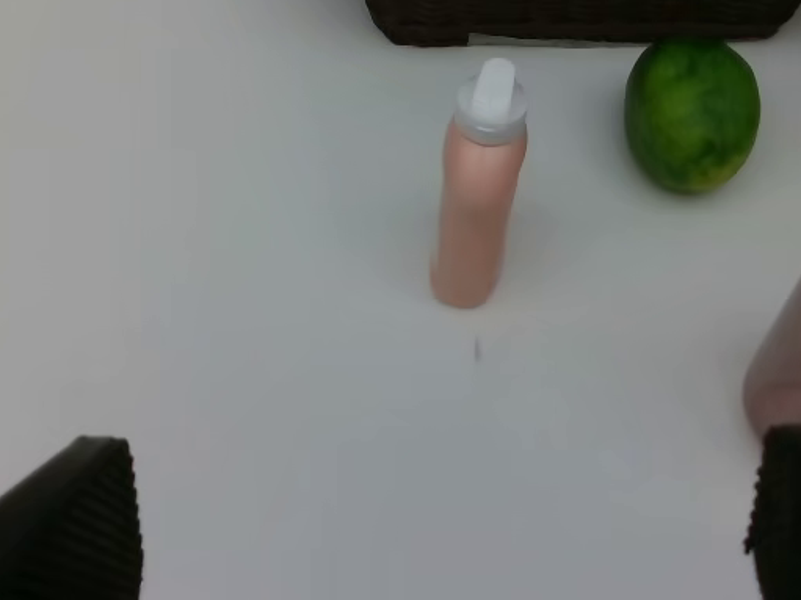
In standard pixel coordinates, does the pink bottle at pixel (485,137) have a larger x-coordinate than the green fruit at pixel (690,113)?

no

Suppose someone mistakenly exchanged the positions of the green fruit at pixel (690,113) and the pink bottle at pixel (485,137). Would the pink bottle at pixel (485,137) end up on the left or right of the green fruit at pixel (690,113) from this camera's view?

right

